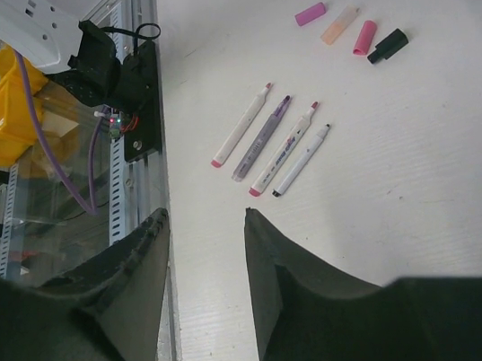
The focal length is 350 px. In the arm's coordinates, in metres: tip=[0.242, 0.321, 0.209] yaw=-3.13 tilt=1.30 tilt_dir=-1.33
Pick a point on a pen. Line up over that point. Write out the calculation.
Pen: at (269, 127)
Spot straight below the gripper: (349, 255)
Gap right in the picture ≈ -0.062 m
Gap up in the picture ≈ 0.134 m
Picture right, in the arm's axes = (cos(yaw), sin(yaw)) = (cos(-3.13), sin(-3.13)) = (-1.000, -0.012)
Picture up, in the arm's axes = (-sin(yaw), cos(yaw)) = (0.012, -1.000)
Move = gap right * picture right + gap up * picture up = -0.062 * (-1.000, -0.012) + 0.134 * (0.012, -1.000) = (0.064, -0.133) m
Goal = tip + move = (0.242, 0.321) + (0.064, -0.133) = (0.306, 0.188) m
Length of the move = sqrt(0.064^2 + (-0.133)^2) = 0.148 m
Lined up before the move (within 0.02 m)? 0.148 >= 0.02, so no
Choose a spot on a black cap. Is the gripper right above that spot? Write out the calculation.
Black cap: at (398, 40)
Spot straight below the gripper: (349, 255)
Gap right in the picture ≈ 0.068 m
Gap up in the picture ≈ 0.176 m
Picture right, in the arm's axes = (cos(yaw), sin(yaw)) = (cos(-3.13), sin(-3.13)) = (-1.000, -0.012)
Picture up, in the arm's axes = (-sin(yaw), cos(yaw)) = (0.012, -1.000)
Move = gap right * picture right + gap up * picture up = 0.068 * (-1.000, -0.012) + 0.176 * (0.012, -1.000) = (-0.066, -0.177) m
Goal = tip + move = (0.242, 0.321) + (-0.066, -0.177) = (0.176, 0.144) m
Length of the move = sqrt((-0.066)^2 + (-0.177)^2) = 0.189 m
Lined up (within 0.02 m)? 0.189 >= 0.02, so no
